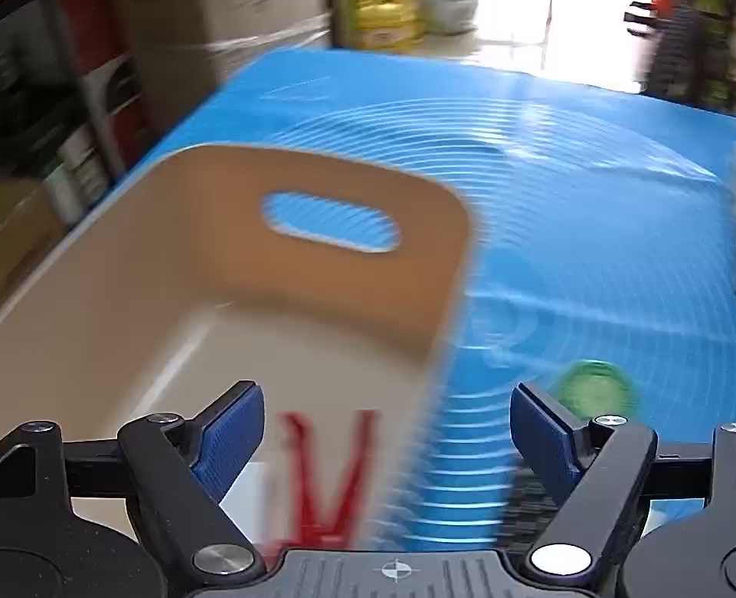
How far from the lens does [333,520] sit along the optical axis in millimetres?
281

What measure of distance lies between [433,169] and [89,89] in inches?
35.21

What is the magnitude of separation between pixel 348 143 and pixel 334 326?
8.50 inches

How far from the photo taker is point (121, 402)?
0.329 m

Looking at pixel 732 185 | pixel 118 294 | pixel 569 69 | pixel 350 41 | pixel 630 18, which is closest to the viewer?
pixel 118 294

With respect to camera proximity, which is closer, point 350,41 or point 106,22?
point 106,22

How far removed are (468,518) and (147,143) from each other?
118.7cm

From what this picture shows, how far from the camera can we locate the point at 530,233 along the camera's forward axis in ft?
1.352

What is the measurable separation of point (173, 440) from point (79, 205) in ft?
3.930

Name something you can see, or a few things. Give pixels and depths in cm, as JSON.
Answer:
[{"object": "bin", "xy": [245, 282], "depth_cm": 37.9}]

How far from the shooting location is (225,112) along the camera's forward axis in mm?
579

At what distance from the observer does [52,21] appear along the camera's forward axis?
0.882m

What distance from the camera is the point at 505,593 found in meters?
0.054

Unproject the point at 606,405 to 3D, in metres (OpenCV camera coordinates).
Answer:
(0.130, 0.060, 0.293)

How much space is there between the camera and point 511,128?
0.504 meters

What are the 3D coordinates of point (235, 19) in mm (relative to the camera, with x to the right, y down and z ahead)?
(-251, -511, 951)

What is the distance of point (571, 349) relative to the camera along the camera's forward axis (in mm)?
340

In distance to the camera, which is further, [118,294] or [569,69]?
[569,69]
